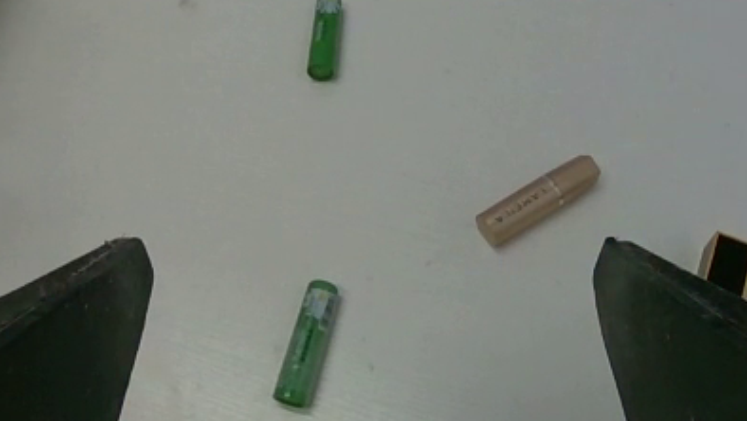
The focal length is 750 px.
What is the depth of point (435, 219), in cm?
45.0
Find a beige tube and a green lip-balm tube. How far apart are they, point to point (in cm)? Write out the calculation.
Beige tube: at (569, 181), depth ≈ 44.0 cm
Green lip-balm tube: at (311, 332), depth ≈ 40.2 cm
Gap across the image ≈ 16.9 cm
Depth gap = 44.0 - 40.2 = 3.8 cm
Distance = sqrt(gap across the image^2 + depth gap^2) = sqrt(16.9^2 + 3.8^2) = 17.3 cm
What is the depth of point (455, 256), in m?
0.44
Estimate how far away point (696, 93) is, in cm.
48.6
